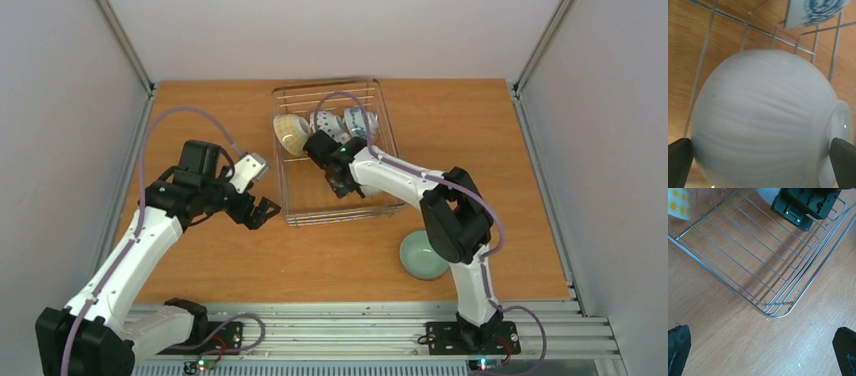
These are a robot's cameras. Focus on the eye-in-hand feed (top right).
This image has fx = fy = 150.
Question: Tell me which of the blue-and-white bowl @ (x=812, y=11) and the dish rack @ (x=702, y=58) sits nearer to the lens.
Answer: blue-and-white bowl

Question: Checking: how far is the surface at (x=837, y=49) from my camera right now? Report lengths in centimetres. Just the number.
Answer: 23.8

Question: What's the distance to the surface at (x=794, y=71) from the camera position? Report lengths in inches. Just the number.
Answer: 3.5

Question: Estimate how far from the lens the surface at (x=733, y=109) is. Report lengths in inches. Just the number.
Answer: 3.0

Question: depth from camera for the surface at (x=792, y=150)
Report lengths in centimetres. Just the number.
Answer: 7.9

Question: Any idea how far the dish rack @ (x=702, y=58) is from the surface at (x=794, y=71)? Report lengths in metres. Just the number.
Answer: 0.095

